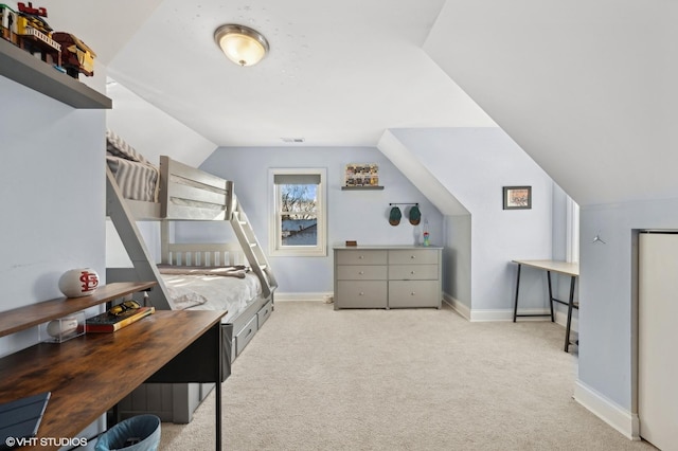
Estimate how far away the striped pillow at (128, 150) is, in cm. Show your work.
Edge pixels: (106, 130), (149, 164)
Real size ≈ 34.0 cm
Apparent size = sqrt((149 - 106)^2 + (164 - 130)^2) = 55 px
Focal length ≈ 340 px
Depth = focal length * real size / apparent size = 340 * 34.0 / 55 = 210.2 cm
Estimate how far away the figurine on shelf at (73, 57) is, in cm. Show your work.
Edge pixels: (61, 31), (78, 78)
Real size ≈ 18.0 cm
Apparent size = sqrt((78 - 61)^2 + (78 - 31)^2) = 50 px
Depth = focal length * real size / apparent size = 340 * 18.0 / 50 = 122.4 cm
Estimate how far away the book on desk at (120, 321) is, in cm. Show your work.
Edge pixels: (85, 322), (154, 312)
Real size ≈ 29.8 cm
Apparent size = sqrt((154 - 85)^2 + (322 - 312)^2) = 70 px
Depth = focal length * real size / apparent size = 340 * 29.8 / 70 = 144.7 cm
